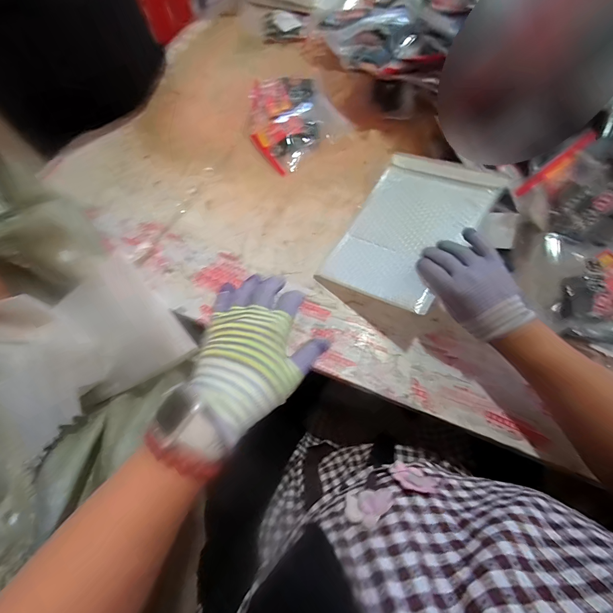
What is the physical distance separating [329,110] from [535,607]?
77.1cm

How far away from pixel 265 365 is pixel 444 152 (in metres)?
0.498

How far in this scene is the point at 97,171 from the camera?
2.209 feet

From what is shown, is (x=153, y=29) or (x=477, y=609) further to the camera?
(x=153, y=29)

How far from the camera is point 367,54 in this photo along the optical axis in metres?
0.623

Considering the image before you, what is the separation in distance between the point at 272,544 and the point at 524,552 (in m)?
0.304

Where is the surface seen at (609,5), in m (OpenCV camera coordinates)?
(0.316, -0.315, 0.337)

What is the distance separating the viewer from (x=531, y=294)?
50.4 centimetres

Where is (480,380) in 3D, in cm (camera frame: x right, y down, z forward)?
(24.6, 10.5, 45.8)

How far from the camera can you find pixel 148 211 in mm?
617

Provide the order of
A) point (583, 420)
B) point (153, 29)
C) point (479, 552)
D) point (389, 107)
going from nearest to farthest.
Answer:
point (479, 552), point (583, 420), point (389, 107), point (153, 29)

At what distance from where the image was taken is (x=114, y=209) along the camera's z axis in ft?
2.034

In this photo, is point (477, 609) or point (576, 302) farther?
point (576, 302)

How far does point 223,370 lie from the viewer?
10.51 inches

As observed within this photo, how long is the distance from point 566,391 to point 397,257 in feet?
0.877

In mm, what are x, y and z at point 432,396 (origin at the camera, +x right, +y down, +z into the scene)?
(174, 124, 446)

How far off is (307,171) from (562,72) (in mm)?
398

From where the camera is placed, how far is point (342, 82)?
68.4 cm

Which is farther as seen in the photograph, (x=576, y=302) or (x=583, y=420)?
(x=576, y=302)

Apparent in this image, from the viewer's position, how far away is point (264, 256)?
0.562 metres

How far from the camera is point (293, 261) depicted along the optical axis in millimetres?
562

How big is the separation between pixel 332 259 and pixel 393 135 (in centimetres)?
33.7

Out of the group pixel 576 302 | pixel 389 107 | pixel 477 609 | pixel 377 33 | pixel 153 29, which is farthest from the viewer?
pixel 153 29
